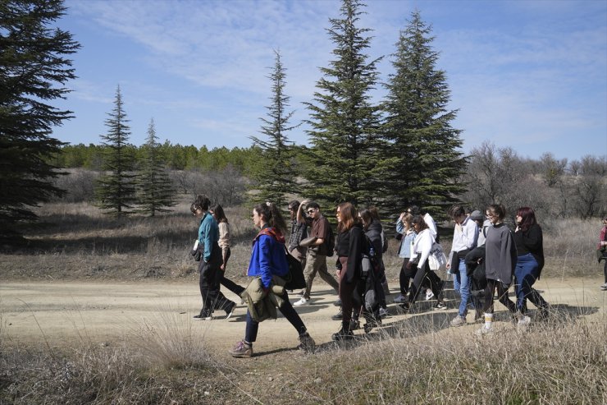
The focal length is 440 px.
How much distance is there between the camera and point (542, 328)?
5.99 meters

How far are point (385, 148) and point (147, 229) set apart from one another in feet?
51.1

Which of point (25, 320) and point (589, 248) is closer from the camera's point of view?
point (25, 320)

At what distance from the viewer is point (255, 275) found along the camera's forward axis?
5.63m

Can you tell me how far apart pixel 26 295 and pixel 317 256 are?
648cm

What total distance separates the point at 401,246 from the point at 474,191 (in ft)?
93.7

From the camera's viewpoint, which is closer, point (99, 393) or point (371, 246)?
point (99, 393)

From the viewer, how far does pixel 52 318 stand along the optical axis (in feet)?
25.1

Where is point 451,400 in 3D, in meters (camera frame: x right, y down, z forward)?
(1.57, 2.10, 4.66)

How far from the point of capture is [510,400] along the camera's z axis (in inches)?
187

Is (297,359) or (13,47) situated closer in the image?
(297,359)

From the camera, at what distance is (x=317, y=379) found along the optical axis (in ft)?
16.3

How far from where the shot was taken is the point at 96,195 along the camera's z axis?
38656mm

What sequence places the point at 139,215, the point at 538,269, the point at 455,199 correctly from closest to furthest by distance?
the point at 538,269 < the point at 455,199 < the point at 139,215

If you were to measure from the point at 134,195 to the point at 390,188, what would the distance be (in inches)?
1292

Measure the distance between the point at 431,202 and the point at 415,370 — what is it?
25772 millimetres

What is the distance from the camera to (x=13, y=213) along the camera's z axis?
21000 mm

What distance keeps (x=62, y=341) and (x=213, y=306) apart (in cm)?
241

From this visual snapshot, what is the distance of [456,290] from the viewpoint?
356 inches

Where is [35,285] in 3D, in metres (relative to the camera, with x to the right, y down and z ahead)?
(-6.68, 2.07, 10.93)

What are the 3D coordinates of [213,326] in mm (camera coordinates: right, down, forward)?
(-1508, 2080, 7359)

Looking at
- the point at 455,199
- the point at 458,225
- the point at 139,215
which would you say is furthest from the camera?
the point at 139,215

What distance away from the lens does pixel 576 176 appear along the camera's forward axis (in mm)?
54094
